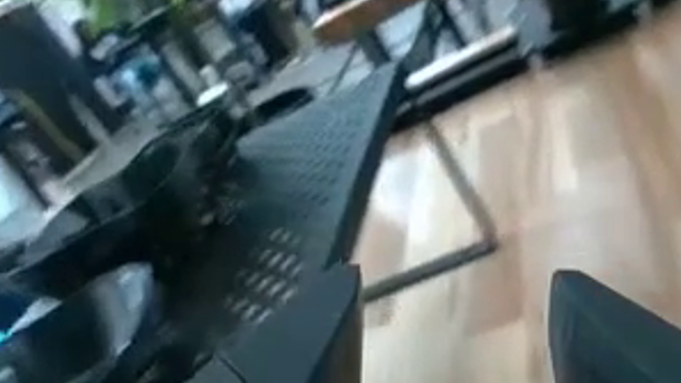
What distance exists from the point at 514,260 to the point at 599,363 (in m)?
0.332

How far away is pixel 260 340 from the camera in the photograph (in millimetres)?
80

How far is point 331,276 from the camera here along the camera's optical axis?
0.101 metres

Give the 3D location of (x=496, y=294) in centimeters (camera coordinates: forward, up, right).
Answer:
(39.4, -5.5, 8.4)

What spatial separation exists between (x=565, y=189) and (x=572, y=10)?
26.0 cm

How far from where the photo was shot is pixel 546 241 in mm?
407

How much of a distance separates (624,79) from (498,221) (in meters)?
0.156

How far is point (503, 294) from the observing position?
1.278 ft

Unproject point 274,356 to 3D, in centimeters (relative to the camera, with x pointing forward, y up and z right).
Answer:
(7.6, -1.7, -0.7)

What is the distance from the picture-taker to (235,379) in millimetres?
71

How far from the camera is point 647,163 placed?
0.411 metres

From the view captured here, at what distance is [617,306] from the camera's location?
89 mm

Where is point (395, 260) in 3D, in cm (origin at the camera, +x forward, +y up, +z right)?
(48.8, -4.5, 3.7)

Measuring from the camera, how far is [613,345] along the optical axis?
0.265 ft

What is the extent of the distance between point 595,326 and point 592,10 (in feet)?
1.967

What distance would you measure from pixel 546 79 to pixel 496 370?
31.6 centimetres

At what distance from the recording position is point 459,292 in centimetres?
41.6
